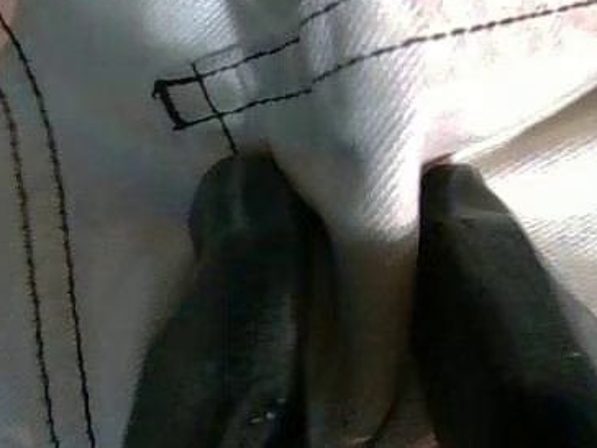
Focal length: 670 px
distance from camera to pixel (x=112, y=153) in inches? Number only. 3.7
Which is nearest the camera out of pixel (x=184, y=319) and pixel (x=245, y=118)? pixel (x=184, y=319)
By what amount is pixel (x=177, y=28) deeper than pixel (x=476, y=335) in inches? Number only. 0.9
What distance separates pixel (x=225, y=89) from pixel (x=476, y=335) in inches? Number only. 1.8
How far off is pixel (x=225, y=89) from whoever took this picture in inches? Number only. 3.5
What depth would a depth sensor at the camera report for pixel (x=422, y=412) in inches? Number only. 3.1
